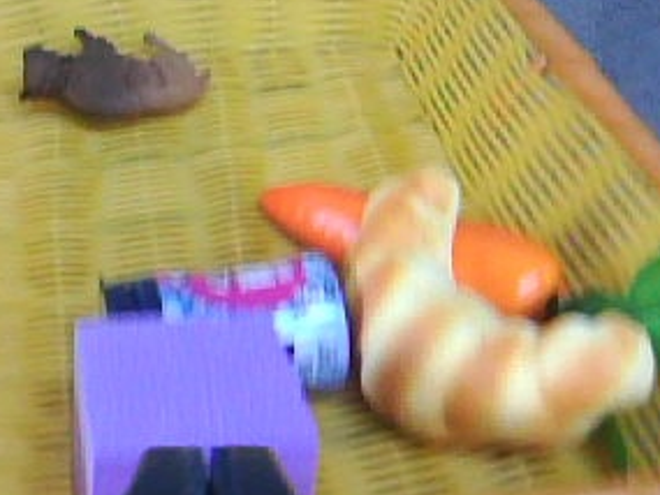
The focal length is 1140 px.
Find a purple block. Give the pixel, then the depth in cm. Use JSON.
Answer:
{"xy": [179, 396], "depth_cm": 31.0}

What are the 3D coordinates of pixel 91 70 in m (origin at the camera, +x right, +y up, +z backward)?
(-0.109, 0.082, -0.516)

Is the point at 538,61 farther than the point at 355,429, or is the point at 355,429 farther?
the point at 538,61

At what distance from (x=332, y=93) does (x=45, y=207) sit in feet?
0.515

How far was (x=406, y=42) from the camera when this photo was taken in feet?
1.915

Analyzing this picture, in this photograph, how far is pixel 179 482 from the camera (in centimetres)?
10.1

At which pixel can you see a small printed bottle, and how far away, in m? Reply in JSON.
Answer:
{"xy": [248, 306], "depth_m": 0.365}

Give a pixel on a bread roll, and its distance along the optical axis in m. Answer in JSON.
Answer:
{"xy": [468, 336], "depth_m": 0.354}

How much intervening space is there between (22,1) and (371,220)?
0.246m

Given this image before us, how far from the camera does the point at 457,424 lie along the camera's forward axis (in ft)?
1.149

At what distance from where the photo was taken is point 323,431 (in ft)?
1.252

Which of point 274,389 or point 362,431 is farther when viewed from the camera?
point 362,431

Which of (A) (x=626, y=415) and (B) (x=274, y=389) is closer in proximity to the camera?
(B) (x=274, y=389)

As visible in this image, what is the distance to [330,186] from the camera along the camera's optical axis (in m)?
0.461

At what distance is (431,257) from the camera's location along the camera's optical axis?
382 mm

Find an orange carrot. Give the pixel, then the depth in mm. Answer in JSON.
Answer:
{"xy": [318, 216], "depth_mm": 449}

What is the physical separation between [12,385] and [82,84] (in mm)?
168

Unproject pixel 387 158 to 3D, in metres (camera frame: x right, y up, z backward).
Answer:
(0.025, 0.040, -0.513)

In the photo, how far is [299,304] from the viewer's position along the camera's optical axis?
36.9 centimetres

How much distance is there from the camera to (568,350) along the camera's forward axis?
344mm

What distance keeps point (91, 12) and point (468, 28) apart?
0.182 metres
